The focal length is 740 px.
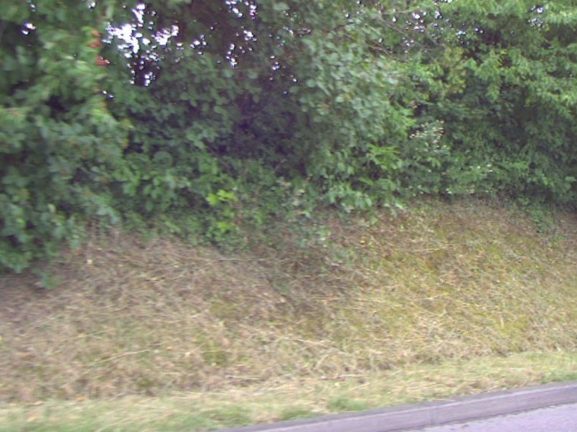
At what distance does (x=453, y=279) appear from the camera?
371 inches

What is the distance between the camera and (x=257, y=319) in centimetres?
733

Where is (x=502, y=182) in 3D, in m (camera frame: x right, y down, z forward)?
(3.32, -0.50, 11.75)

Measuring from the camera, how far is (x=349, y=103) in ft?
24.3

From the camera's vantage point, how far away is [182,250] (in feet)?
25.4

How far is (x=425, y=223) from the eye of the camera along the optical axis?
402 inches

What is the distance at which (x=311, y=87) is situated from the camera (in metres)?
7.80

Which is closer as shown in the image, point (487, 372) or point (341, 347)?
point (487, 372)

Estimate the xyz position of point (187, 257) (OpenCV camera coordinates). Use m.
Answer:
(-1.06, 0.42, 7.62)

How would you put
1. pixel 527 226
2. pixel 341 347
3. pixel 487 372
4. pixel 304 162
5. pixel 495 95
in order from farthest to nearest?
pixel 495 95 > pixel 527 226 > pixel 304 162 > pixel 341 347 > pixel 487 372

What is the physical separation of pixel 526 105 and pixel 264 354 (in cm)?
728

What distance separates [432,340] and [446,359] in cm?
59

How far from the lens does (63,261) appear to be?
6.83 m

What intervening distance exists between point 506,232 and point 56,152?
6.78 m

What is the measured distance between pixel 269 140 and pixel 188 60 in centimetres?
243

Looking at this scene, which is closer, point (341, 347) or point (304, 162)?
point (341, 347)

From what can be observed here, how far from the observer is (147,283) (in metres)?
7.09

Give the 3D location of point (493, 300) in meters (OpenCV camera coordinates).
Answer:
(2.56, 1.01, 9.39)

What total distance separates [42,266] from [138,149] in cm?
180

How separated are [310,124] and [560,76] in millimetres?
4671

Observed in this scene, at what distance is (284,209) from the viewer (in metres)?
8.63

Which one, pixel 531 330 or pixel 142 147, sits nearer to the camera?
pixel 142 147

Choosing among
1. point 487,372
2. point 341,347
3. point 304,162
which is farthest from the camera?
point 304,162
